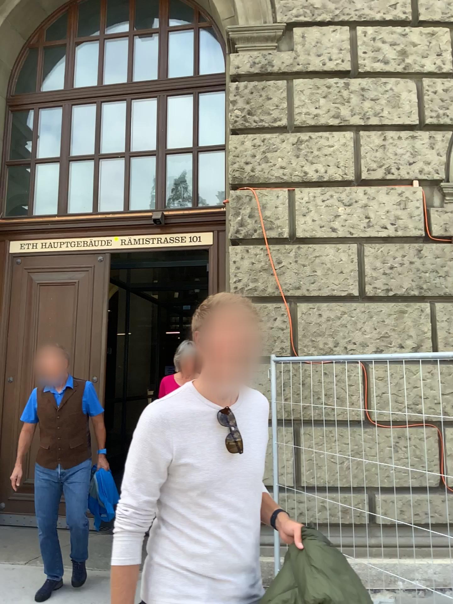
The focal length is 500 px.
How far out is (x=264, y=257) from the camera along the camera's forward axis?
427cm

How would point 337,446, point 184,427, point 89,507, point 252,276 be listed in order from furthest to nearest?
point 252,276 → point 337,446 → point 89,507 → point 184,427

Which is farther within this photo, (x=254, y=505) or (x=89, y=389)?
(x=89, y=389)

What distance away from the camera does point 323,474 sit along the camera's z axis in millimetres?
3982

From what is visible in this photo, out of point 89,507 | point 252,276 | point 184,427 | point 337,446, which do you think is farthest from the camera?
point 252,276

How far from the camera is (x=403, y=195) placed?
4332 mm

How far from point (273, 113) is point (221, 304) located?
133 inches

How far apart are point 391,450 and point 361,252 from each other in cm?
163

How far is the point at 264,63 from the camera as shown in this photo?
4.57 metres

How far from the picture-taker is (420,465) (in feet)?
13.0

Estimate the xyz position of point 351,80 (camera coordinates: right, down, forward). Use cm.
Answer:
(111, -197, 449)

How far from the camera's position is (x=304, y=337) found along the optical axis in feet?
13.6

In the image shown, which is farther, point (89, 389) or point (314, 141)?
point (314, 141)

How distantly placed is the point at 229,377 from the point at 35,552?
13.4 feet

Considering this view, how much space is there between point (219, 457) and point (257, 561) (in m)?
0.34

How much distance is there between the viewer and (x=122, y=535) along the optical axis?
1.43 meters

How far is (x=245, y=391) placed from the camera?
1693mm

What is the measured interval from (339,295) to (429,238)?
92 centimetres

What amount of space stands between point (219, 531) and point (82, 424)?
2.46m

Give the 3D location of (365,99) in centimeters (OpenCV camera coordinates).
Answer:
(123, -179, 447)

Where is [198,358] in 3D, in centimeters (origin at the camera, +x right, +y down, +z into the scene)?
(-9, 19, 160)

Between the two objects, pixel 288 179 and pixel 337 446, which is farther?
pixel 288 179

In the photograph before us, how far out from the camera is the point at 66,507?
12.0 feet
